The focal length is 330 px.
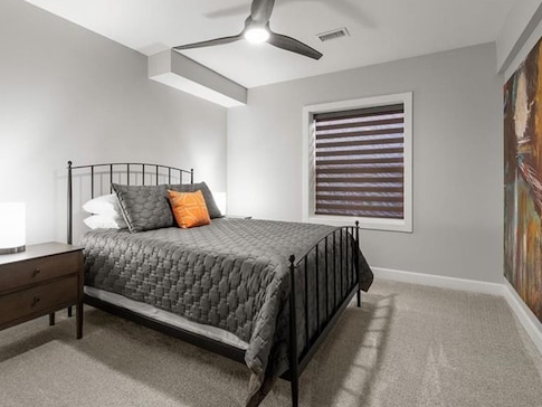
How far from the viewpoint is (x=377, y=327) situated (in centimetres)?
271

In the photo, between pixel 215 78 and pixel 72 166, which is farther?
pixel 215 78

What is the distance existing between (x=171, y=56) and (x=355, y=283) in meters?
2.97

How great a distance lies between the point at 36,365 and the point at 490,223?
412 centimetres

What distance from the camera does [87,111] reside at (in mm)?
2949

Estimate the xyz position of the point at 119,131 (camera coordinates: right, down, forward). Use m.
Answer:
(-1.59, -0.75, 3.28)

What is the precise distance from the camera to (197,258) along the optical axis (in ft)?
6.44

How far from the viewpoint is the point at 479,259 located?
11.9 feet

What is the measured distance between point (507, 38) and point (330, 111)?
1.90 meters

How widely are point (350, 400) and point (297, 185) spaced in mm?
3042

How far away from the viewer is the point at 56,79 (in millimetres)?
2672

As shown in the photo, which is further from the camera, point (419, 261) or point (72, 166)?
point (419, 261)

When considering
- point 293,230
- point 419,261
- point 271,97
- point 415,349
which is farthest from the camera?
point 271,97

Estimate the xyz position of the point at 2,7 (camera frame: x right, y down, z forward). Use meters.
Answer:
(-2.05, -1.50, 2.29)

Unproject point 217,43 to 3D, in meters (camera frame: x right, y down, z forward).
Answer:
(-0.44, -1.30, 2.56)

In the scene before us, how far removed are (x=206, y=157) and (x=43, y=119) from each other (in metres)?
2.23

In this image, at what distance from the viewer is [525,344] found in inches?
97.9

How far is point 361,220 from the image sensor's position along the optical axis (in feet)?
13.9

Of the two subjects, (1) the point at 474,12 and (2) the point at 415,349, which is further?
(1) the point at 474,12

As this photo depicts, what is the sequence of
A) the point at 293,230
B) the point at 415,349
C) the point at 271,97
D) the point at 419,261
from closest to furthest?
1. the point at 415,349
2. the point at 293,230
3. the point at 419,261
4. the point at 271,97

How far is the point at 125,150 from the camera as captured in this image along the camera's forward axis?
11.0 ft

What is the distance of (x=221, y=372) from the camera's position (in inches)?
78.6

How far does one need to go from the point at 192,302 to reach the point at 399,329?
1.69 meters
